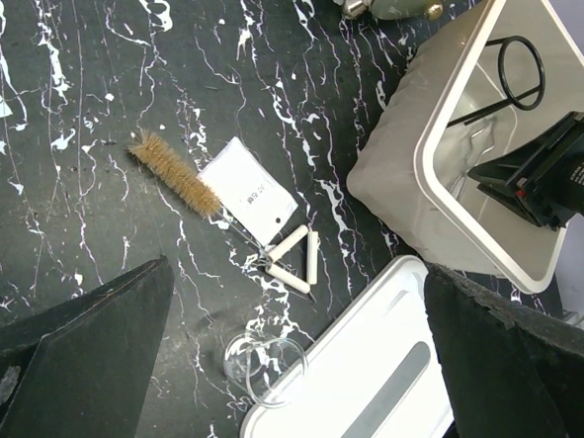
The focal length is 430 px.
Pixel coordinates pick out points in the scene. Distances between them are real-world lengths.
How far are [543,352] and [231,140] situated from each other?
1.216ft

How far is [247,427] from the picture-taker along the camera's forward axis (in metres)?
0.40

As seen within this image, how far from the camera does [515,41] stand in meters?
0.46

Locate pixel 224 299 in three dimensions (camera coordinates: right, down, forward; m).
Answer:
(-0.063, 0.076, 0.406)

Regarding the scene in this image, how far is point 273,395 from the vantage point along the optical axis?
0.42m

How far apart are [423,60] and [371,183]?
0.18 meters

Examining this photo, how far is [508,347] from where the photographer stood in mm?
88

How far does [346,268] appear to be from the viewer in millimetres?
478

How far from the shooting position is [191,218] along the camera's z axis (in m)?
0.39

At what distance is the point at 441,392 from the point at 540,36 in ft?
1.43

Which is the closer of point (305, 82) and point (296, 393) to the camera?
point (296, 393)

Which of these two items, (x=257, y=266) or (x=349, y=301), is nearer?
(x=257, y=266)

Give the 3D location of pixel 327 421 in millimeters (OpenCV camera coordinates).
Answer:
(37, 209, 439)

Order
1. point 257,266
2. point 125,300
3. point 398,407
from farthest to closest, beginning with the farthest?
point 398,407, point 257,266, point 125,300

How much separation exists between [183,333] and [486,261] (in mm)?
293

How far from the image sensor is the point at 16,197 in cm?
32.7

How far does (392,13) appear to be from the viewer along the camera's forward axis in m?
0.48

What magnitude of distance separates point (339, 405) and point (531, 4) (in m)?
0.48

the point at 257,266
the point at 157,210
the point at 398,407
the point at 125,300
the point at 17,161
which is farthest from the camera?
the point at 398,407

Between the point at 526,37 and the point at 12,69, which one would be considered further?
the point at 526,37

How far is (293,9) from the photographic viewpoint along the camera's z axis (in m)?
0.46

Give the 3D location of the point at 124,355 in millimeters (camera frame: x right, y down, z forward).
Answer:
(-43, 35, 111)

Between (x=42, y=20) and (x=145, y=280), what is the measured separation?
0.32 metres
